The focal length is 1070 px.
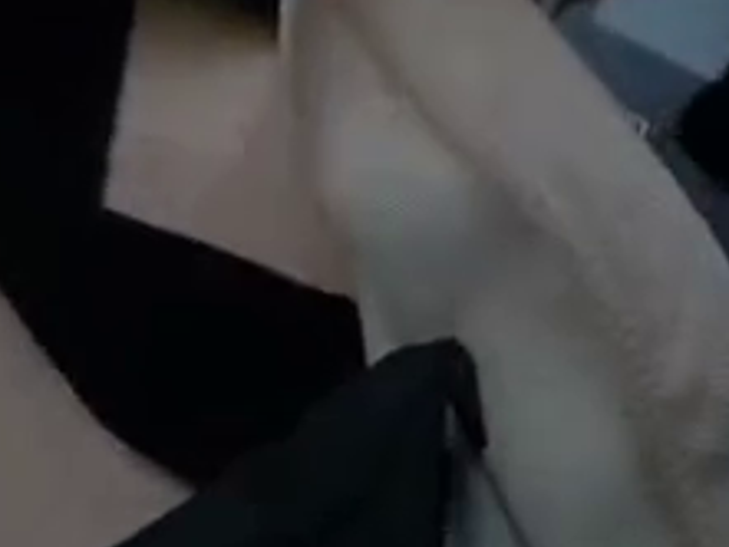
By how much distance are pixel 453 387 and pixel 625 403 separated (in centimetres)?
1.8

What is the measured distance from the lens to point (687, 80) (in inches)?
4.97

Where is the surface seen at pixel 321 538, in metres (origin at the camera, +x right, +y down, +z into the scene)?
(-0.002, 0.016, 0.067)

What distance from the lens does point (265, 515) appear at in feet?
0.230

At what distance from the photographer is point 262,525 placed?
0.225 feet

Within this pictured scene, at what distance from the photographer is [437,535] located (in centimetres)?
10.3

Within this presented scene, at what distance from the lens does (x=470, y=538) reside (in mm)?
108

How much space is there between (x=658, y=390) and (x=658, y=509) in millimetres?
12

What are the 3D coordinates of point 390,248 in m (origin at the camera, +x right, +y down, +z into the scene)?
(0.003, -0.003, 0.119)

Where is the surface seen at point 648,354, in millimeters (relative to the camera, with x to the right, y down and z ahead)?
(29, 8, 107)

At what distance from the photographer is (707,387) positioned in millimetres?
105

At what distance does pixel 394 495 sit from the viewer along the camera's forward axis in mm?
83

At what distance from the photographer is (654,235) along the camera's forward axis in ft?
0.366

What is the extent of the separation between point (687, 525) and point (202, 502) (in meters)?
0.052

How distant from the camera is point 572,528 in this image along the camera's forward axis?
104mm
